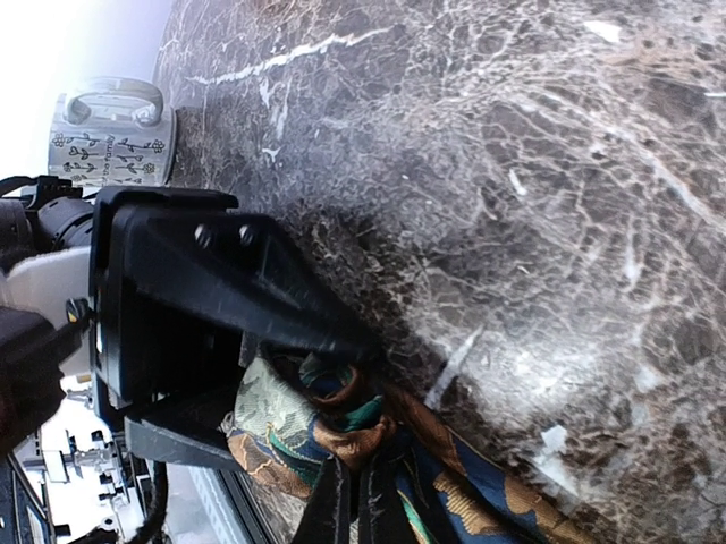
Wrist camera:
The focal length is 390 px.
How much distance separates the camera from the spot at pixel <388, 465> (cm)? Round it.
8 cm from the camera.
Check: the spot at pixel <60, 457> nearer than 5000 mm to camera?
Yes.
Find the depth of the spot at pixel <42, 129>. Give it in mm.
That's 455 mm.
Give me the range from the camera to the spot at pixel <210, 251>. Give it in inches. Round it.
The depth is 4 in.
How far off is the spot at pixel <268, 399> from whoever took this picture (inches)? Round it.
Approximately 4 in.
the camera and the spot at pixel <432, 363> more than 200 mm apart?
No.
